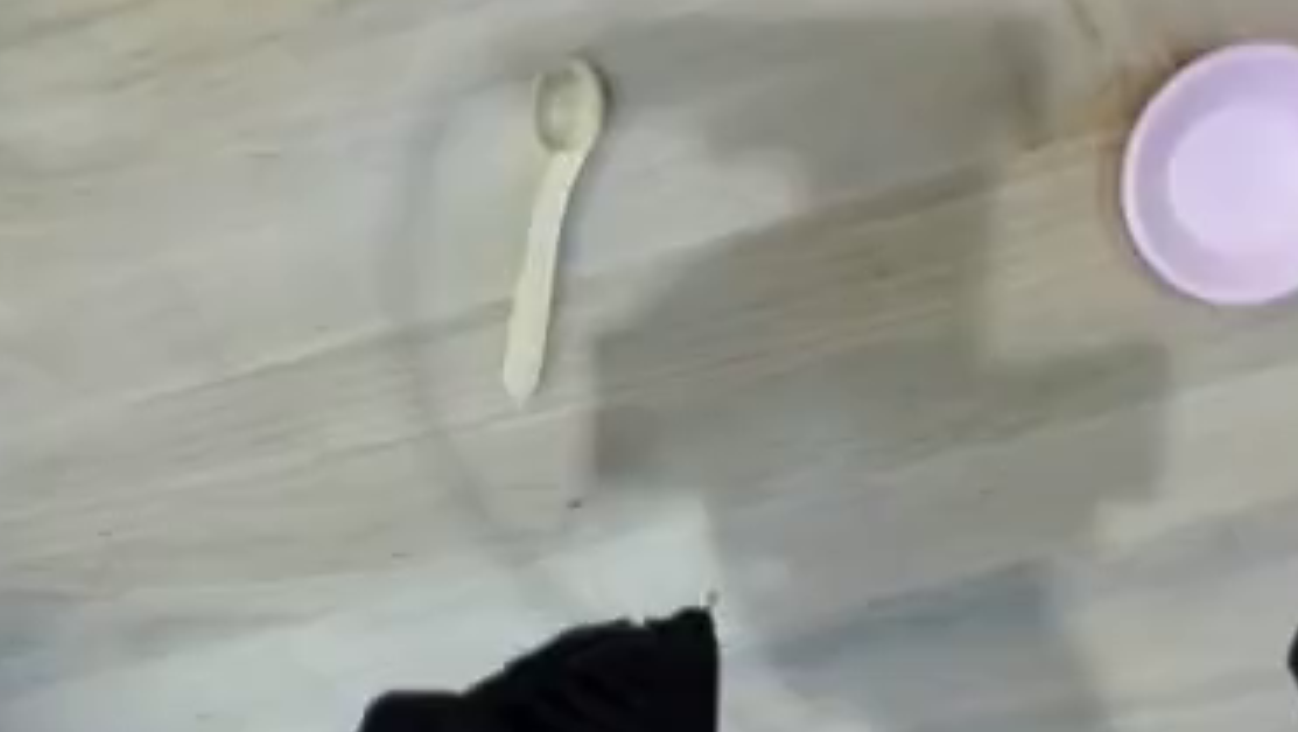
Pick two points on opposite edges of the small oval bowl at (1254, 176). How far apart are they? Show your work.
Actual size ≈ 8.0 cm
Edge pixels: (1250, 43), (1250, 302)
Size in pixels = 302 - 43 = 259 px
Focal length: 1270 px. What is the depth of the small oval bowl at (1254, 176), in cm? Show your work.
Depth = focal length · actual size / size in pixels = 1270 · 8.0 / 259 = 39.2 cm
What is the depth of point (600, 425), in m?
0.446
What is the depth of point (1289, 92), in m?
0.402
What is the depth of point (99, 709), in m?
0.482
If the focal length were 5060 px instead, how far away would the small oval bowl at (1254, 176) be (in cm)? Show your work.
Depth = focal length · actual size / size in pixels = 5060 · 8.0 / 259 = 156.3 cm
